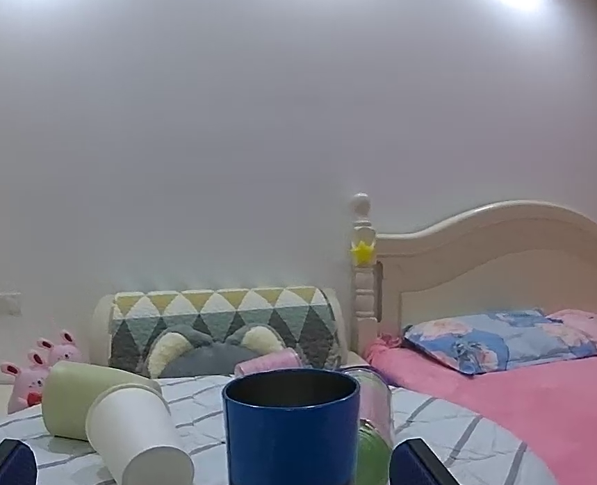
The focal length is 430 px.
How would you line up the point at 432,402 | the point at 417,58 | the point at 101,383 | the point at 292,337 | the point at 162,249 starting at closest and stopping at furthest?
1. the point at 101,383
2. the point at 432,402
3. the point at 292,337
4. the point at 162,249
5. the point at 417,58

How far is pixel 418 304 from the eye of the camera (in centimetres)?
144.8

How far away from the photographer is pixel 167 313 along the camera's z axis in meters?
1.17

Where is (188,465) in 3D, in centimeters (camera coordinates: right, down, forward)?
(-6.9, 14.7, 24.9)

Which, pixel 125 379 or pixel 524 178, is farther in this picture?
pixel 524 178

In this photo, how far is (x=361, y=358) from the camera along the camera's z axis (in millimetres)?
1282

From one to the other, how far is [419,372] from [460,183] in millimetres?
773

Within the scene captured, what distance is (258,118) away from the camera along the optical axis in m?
1.39

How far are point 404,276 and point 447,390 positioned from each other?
22.20 inches

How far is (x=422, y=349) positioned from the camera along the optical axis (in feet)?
4.13

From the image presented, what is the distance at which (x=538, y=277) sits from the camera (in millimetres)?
1573

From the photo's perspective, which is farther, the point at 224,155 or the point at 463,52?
the point at 463,52

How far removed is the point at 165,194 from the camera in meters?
1.33

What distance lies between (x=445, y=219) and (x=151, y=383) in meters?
1.35

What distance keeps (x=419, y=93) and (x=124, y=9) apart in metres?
1.11

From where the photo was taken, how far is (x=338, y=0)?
4.821 feet

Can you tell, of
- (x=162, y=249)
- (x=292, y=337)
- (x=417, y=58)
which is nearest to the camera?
(x=292, y=337)

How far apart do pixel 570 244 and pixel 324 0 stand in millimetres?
1388

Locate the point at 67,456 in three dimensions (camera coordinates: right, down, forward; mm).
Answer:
(-196, 181, 296)

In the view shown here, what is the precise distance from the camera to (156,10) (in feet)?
4.38

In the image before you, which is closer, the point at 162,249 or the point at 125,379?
the point at 125,379

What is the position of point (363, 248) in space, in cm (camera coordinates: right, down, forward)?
(20.8, 1.5, 137.1)

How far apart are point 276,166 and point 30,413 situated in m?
1.12
